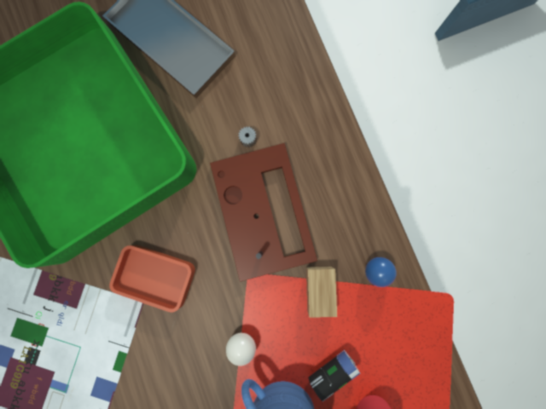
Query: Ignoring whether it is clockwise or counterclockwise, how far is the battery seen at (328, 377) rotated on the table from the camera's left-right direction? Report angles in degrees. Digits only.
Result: 36
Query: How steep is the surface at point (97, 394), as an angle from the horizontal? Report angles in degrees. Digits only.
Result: 0
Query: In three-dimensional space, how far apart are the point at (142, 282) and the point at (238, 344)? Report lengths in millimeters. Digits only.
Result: 163
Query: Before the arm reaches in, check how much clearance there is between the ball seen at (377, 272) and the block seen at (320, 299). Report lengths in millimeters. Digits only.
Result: 43
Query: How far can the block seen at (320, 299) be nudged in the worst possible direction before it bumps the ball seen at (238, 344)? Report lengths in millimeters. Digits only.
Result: 81
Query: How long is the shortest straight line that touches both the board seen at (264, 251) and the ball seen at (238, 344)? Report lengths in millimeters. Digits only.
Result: 67
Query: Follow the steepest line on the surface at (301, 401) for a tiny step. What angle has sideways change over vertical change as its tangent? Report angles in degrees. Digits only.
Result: 0
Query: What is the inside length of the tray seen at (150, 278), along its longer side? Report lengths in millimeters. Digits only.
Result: 94
